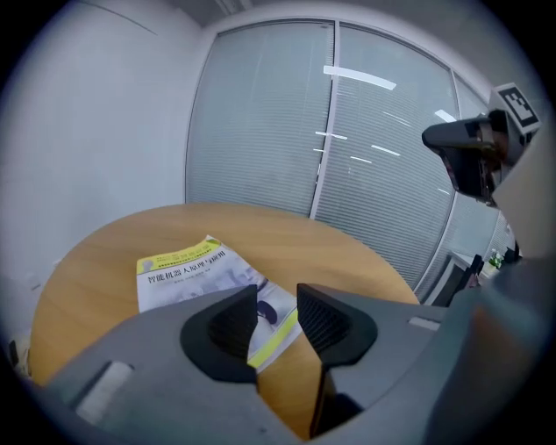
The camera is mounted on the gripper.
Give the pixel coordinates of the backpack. I'd need a view that shows the backpack, and this one doesn't.
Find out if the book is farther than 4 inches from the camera yes
